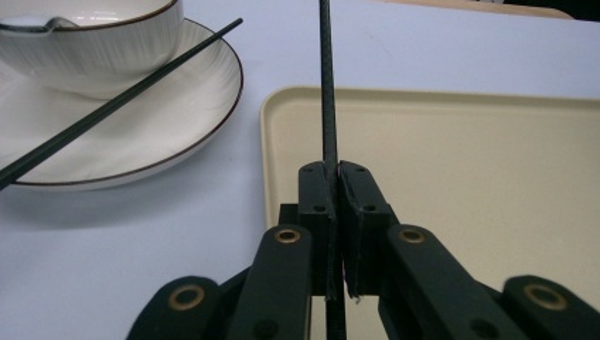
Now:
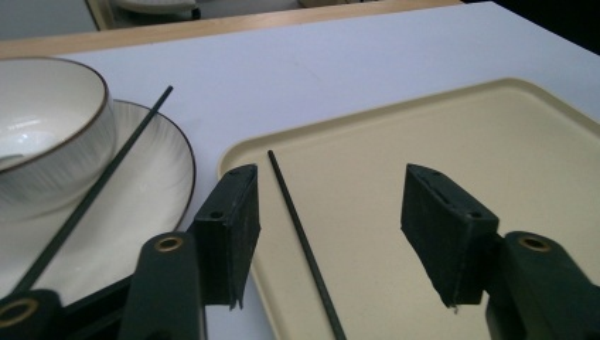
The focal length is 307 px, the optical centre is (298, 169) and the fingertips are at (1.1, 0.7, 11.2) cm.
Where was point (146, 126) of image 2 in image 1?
[207, 46]
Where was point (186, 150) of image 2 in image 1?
[236, 78]
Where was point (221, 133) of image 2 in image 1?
[276, 78]
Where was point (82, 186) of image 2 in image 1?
[132, 78]
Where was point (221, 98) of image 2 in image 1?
[286, 47]
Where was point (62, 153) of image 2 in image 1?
[124, 32]
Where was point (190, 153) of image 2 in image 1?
[239, 82]
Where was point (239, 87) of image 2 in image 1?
[307, 41]
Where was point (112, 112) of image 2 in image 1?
[178, 23]
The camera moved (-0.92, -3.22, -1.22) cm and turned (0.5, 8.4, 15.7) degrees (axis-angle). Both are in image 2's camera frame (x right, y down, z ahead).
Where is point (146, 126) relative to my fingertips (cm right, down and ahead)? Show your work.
Match in image 1: (207, 46)
Lens distortion: small
Corrected for the turn = (207, 46) rotated by (-0.5, -8.4, -15.7) degrees = (124, 79)
Parallax in y = 79 - 126 = -47 px
Pixels from centre = 79 - 169 = -90 px
Depth = (focal length * move down - pixels from centre * move ahead) / parallax = (307 * (-3.22) - (-90) * (-1.22)) / (-47) = (-988.54 - 109.8) / (-47) = -1098.34 / (-47) = 23.4 cm
Right of the camera = (x - centre x) * depth / focal length = (146 - 298) * 23.4 / 307 = -11.6 cm
Down from the camera = (y - centre y) * depth / focal length = (126 - 169) * 23.4 / 307 = -3.3 cm
Offset = (right, down, depth) - fingertips = (-11.6, -3.3, 23.4) - (1.1, 0.7, 11.2) = (-12.7, -4.0, 12.2) cm
If I closed now, would that point be between the fingertips? no
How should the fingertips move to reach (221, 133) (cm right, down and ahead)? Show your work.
Match in image 1: (276, 78)
Lens distortion: small
Corrected for the turn = (276, 78) rotated by (-0.5, -8.4, -15.7) degrees = (206, 94)
Parallax in y = 94 - 133 = -39 px
Pixels from centre = 94 - 169 = -75 px
Depth = (focal length * move down - pixels from centre * move ahead) / parallax = (307 * (-3.22) - (-75) * (-1.22)) / (-39) = (-988.54 - 91.5) / (-39) = -1080.04 / (-39) = 27.7 cm
Right of the camera = (x - centre x) * depth / focal length = (221 - 298) * 27.7 / 307 = -6.9 cm
Down from the camera = (y - centre y) * depth / focal length = (133 - 169) * 27.7 / 307 = -3.2 cm
Offset = (right, down, depth) - fingertips = (-6.9, -3.2, 27.7) - (1.1, 0.7, 11.2) = (-8.0, -3.9, 16.5) cm
If I closed now, would that point be between the fingertips? no
